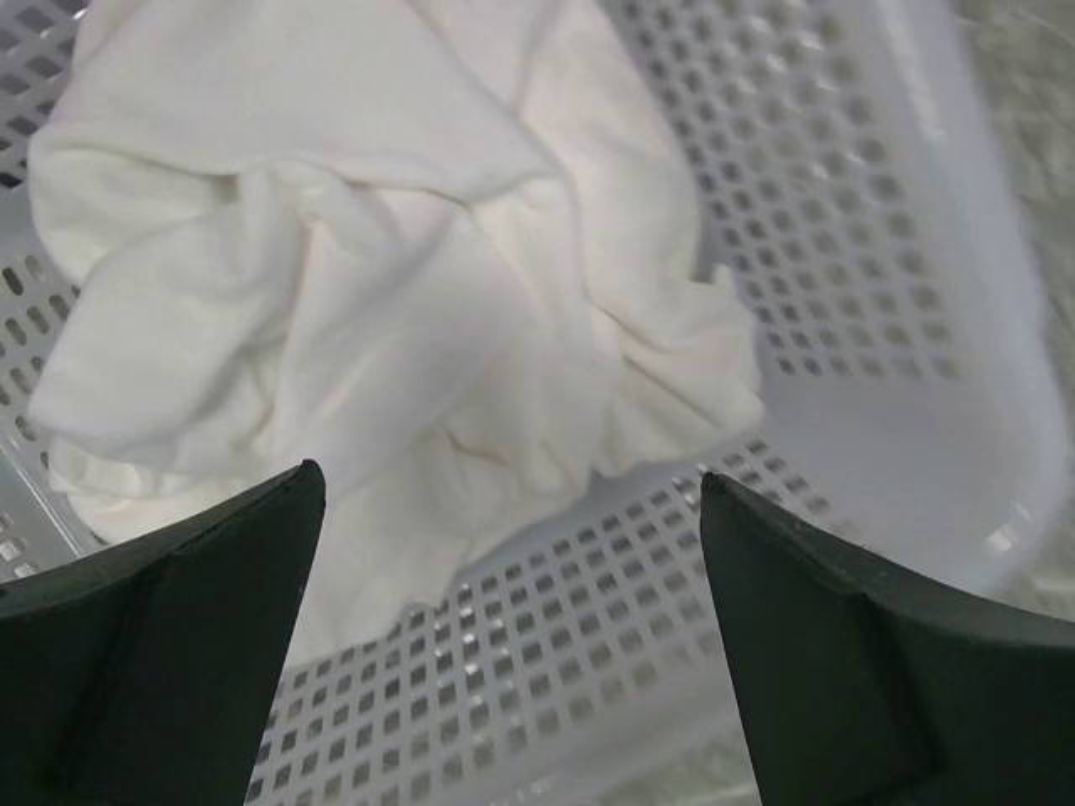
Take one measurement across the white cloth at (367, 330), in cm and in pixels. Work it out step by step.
Physical span ≈ 19.5 cm
Edge pixels: (66, 330), (751, 330)
Span in pixels = 751 - 66 = 685 px
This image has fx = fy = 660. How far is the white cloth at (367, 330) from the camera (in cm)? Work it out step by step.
Depth = focal length * physical span / span in pixels = 660 * 19.5 / 685 = 18.8 cm
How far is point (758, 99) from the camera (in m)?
0.190
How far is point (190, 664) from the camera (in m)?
0.094
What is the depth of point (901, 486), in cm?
19.0
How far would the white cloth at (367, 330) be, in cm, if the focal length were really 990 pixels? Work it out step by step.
Depth = focal length * physical span / span in pixels = 990 * 19.5 / 685 = 28.2 cm
